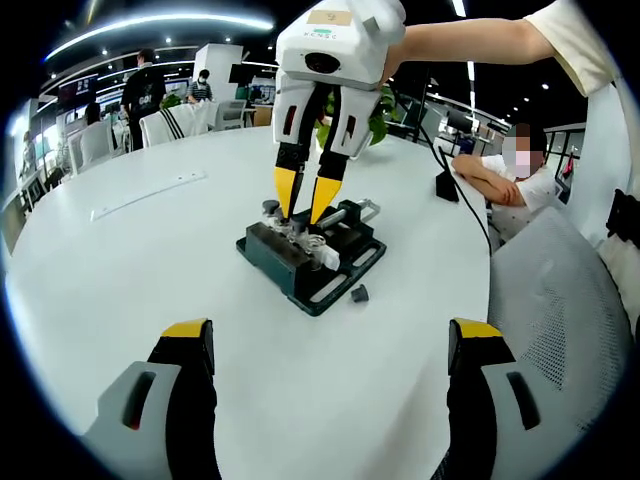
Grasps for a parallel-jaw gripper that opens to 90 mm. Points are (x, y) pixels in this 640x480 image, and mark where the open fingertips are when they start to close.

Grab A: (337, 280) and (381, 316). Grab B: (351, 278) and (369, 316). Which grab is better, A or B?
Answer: B

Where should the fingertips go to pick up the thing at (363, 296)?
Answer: [[345, 306], [370, 288]]

